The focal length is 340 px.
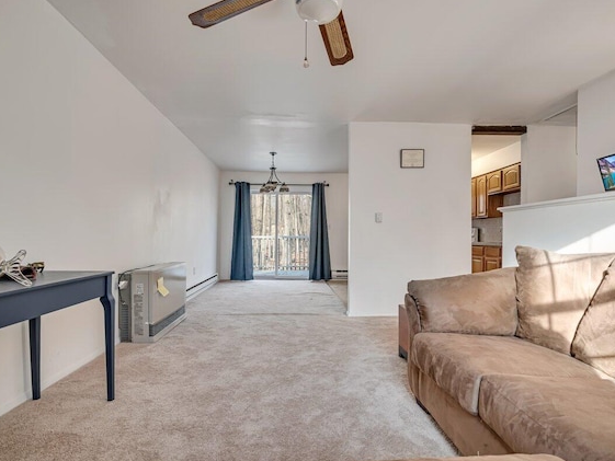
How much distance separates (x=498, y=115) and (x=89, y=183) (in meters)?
4.15

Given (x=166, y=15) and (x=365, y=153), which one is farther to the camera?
(x=365, y=153)

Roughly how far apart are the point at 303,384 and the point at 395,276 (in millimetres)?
2295

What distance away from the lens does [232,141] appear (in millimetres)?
4970

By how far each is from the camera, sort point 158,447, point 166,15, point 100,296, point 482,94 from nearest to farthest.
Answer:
point 158,447 < point 100,296 < point 166,15 < point 482,94

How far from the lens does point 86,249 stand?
2.42 m

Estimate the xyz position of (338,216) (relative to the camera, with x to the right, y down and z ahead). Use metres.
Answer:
(0.67, -0.32, 7.50)

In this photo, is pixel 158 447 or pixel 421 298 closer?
pixel 158 447

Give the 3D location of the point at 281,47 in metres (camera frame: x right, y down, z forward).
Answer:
(-0.19, -1.34, 2.47)

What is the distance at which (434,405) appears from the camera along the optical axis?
1.65m

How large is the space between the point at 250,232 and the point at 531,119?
5121 mm

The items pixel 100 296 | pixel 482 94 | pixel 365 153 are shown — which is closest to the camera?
pixel 100 296

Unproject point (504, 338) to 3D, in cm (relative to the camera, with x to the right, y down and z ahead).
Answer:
(101, 56, 176)

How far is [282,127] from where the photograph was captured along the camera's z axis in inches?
169

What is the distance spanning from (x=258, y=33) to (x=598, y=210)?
8.47 ft

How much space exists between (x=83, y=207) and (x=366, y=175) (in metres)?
2.89

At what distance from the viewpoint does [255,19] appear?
2142mm

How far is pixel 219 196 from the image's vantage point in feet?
23.6

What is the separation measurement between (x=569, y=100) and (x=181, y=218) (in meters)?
4.66

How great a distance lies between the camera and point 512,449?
1116 millimetres

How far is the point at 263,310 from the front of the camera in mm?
4255

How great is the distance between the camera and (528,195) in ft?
13.6
